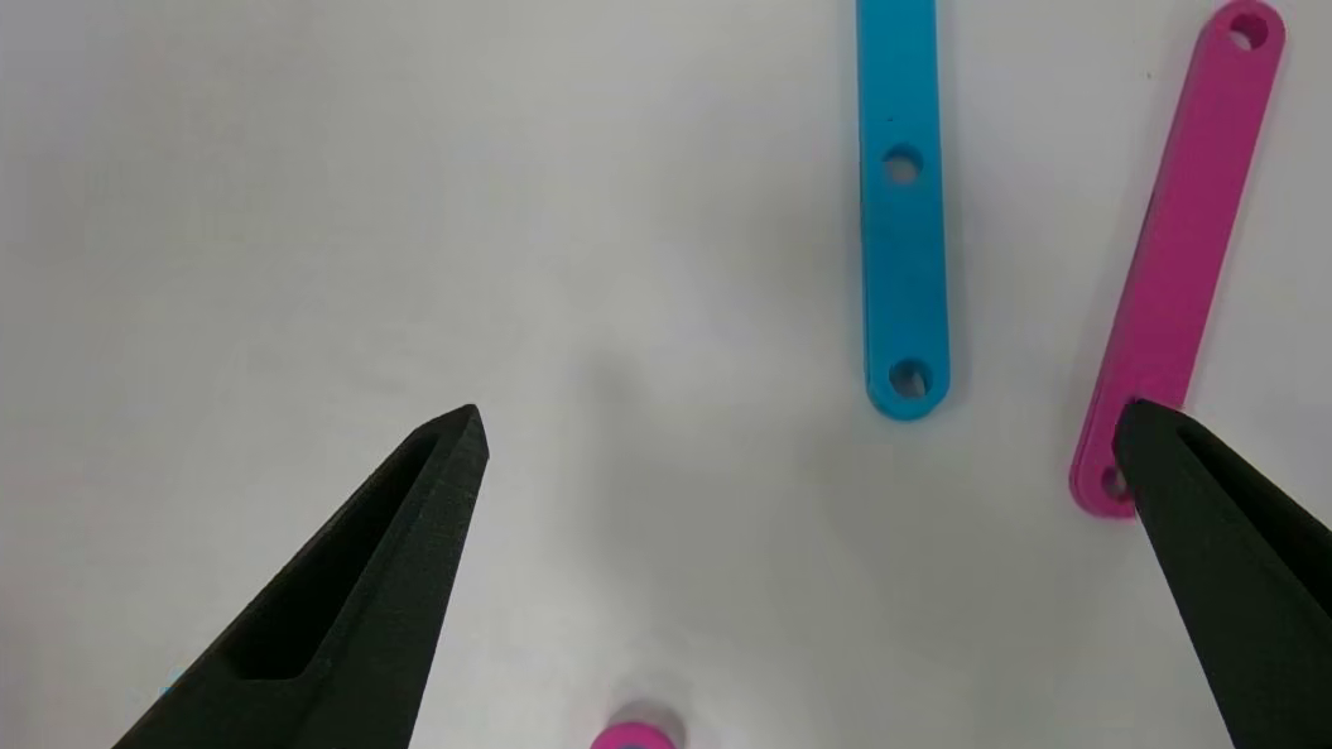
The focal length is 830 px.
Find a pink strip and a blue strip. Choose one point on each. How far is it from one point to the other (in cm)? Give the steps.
Pink strip: at (1182, 244), depth ≈ 18.6 cm
Blue strip: at (897, 181), depth ≈ 19.4 cm
Gap in the image plane ≈ 6.6 cm
Depth gap = 19.4 − 18.6 = 0.8 cm
Distance = √(gap in the image plane² + depth gap²) = √(6.6² + 0.8²) = 6.6 cm
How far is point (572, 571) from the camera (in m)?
0.189
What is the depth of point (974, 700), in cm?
18.5
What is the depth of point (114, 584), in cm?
19.0
